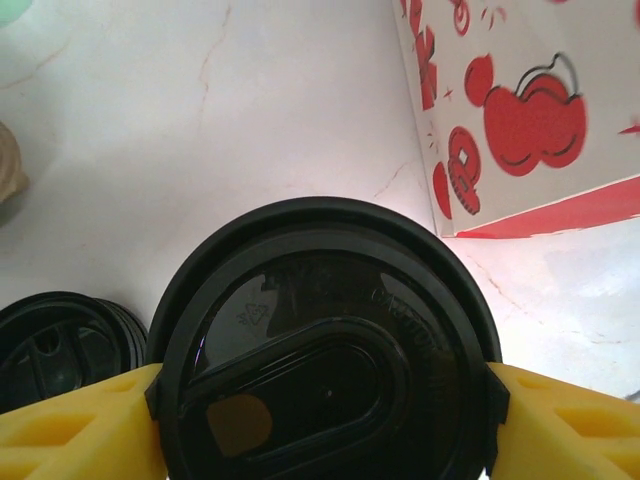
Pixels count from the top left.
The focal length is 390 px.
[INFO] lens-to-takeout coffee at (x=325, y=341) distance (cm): 9
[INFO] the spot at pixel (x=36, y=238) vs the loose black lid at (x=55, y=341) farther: spot at pixel (x=36, y=238)
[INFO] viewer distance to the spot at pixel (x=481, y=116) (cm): 20
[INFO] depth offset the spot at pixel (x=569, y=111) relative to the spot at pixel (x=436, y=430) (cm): 6
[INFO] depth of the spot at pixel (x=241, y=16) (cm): 30
